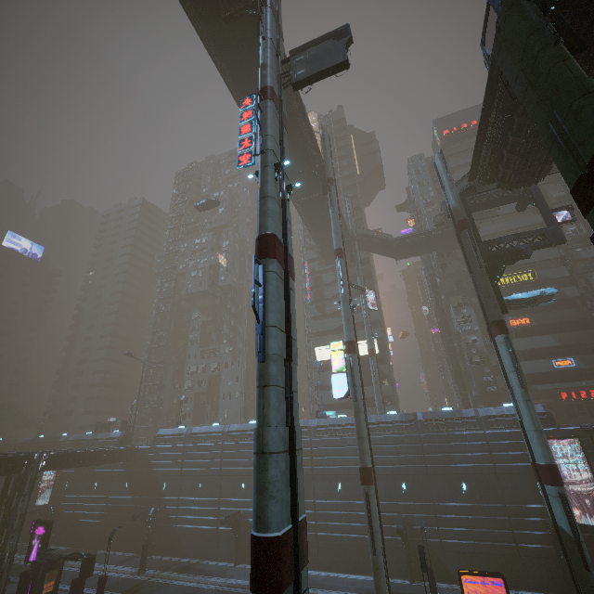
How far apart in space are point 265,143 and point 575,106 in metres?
10.6

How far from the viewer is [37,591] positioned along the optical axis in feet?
82.2

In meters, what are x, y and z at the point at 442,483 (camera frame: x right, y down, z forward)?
(14.15, 18.13, 28.94)

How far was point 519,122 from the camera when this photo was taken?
17531 mm

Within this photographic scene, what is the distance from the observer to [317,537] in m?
30.7

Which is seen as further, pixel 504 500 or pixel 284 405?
pixel 504 500

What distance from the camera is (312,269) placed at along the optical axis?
188 feet

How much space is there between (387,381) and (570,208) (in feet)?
102

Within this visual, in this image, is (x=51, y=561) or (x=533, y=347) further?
(x=533, y=347)

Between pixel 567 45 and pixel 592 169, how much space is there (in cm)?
524

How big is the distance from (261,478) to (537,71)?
621 inches

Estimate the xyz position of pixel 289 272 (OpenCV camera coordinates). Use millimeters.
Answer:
(-302, -941, 11359)

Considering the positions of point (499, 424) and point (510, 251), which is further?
point (499, 424)

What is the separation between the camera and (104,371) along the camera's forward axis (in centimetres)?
7188

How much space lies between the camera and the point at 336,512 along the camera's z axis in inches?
1217

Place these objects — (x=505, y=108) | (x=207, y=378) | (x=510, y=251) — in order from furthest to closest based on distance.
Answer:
1. (x=207, y=378)
2. (x=510, y=251)
3. (x=505, y=108)

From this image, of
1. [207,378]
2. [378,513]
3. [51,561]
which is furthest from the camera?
[207,378]

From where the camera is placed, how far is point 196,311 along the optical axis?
6719cm

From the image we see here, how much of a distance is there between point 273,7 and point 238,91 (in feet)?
30.9

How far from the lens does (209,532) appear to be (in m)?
34.6

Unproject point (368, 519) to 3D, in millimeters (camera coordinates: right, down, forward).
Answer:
(4621, 14466, 19328)

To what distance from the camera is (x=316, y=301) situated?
54.9m

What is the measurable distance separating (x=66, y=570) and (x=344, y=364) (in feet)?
129
